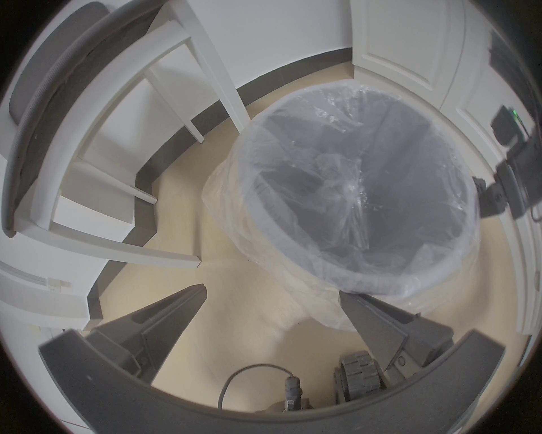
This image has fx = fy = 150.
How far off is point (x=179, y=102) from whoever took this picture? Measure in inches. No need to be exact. The depth is 16 inches.
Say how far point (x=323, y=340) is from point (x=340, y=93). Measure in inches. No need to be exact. Approximately 17 inches.
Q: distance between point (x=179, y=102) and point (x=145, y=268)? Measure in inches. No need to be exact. Approximately 25 inches.
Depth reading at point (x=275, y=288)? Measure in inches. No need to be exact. That's 12 inches.
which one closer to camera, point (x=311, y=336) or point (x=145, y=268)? Point (x=311, y=336) sits closer.
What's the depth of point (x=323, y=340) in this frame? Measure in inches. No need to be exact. Close to 10 inches.
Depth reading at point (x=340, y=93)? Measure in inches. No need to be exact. Its depth is about 6 inches.
